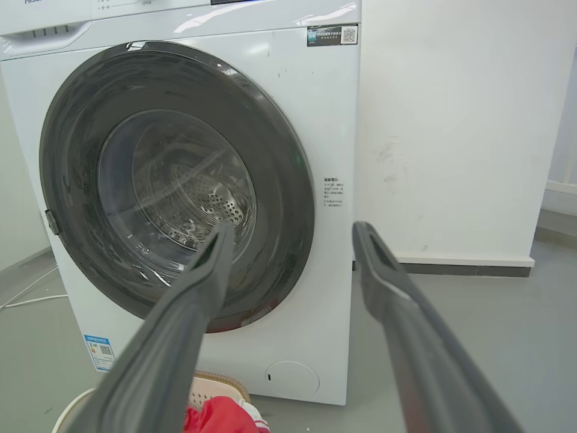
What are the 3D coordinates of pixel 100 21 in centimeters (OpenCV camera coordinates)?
(-27.9, -28.8, 42.1)

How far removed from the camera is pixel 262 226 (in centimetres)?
46.8

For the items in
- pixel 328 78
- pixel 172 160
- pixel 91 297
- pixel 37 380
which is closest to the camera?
pixel 328 78

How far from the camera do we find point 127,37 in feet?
1.39

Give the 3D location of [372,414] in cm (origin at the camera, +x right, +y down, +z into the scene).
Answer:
(18.0, 42.4, 62.5)

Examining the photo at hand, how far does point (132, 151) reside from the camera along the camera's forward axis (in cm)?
52.6

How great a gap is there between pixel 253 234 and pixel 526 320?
0.89 meters

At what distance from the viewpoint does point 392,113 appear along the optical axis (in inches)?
36.89

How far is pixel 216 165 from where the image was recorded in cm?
50.7

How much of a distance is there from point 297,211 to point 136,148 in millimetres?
321

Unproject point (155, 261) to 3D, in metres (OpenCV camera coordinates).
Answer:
(-0.263, 0.089, 0.581)

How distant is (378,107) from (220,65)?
0.69 m

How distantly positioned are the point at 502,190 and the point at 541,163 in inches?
5.30

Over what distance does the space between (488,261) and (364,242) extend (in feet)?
3.91

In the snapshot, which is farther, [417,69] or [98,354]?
[417,69]

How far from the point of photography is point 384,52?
34.56 inches

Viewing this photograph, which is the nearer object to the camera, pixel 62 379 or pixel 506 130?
pixel 62 379

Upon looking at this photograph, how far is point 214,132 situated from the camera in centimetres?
46.1

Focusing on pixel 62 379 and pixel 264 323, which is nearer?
pixel 264 323

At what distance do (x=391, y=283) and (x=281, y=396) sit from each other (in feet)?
2.19

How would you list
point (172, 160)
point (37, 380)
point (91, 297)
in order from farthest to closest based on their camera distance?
point (37, 380), point (91, 297), point (172, 160)

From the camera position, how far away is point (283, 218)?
43.9 cm

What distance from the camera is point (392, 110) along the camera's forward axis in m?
0.93
